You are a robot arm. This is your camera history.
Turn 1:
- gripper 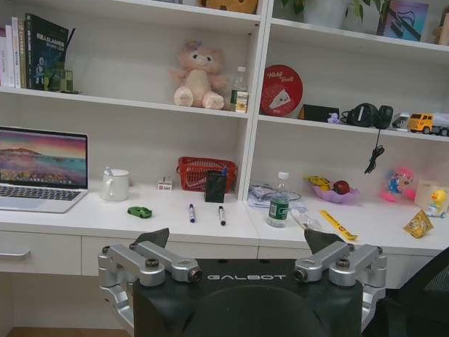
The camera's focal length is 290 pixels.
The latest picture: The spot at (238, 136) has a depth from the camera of 4.2ft.
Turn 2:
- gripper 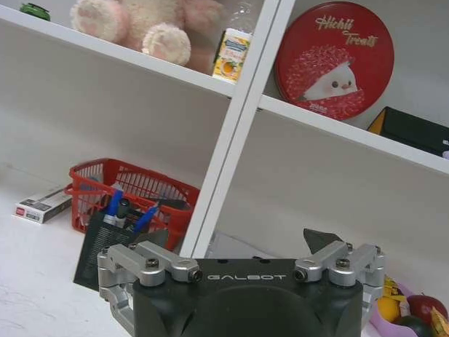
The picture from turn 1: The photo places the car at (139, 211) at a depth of 2.9ft.
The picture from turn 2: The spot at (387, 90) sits 2.0ft from the camera.
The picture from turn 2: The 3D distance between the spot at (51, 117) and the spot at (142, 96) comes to 0.8ft.
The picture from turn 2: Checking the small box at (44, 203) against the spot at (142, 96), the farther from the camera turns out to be the spot at (142, 96).
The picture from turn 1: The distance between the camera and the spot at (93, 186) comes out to 3.7ft.
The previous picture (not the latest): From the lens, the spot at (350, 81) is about 4.4ft away.
